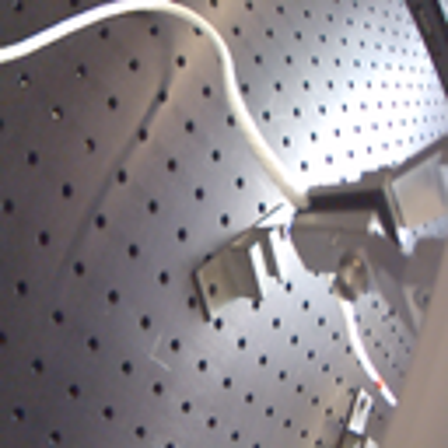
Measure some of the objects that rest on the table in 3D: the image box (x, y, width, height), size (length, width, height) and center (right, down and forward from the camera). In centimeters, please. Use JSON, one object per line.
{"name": "metal bracket", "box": [196, 206, 98, 112], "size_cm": [8.9, 4.3, 2.9], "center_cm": [2.6, 2.3, 25.9]}

